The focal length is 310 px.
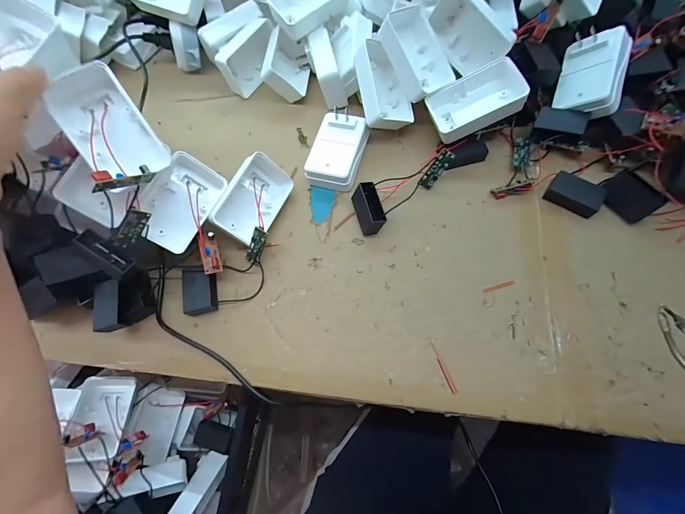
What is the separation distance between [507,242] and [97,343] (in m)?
0.437

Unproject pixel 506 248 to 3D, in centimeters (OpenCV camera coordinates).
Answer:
(16.9, -0.9, 32.2)

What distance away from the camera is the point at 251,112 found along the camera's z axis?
0.421 m

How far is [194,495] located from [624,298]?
0.518 metres

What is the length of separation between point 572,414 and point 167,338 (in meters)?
0.380

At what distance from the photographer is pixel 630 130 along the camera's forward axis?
313 millimetres

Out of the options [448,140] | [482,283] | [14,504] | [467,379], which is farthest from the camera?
[448,140]

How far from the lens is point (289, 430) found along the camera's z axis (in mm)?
988

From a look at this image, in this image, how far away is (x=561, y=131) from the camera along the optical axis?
1.089 ft

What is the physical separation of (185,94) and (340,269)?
0.352 m

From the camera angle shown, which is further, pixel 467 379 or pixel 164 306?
pixel 164 306

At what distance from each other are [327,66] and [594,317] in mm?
382

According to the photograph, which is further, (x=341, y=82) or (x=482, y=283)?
(x=341, y=82)

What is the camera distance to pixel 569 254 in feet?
1.020

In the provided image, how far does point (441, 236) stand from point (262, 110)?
0.952ft

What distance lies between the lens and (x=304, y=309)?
317mm

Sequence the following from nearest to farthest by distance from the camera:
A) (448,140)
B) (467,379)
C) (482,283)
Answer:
(467,379), (482,283), (448,140)

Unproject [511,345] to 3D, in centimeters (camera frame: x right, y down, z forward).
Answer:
(15.6, 8.1, 28.8)

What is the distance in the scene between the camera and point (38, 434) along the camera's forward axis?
0.201 m

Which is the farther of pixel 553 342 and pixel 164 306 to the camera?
pixel 164 306

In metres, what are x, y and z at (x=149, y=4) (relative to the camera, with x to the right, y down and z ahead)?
(-0.252, -0.331, 0.410)

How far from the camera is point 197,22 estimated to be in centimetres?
40.3

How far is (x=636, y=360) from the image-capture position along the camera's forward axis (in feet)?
0.903
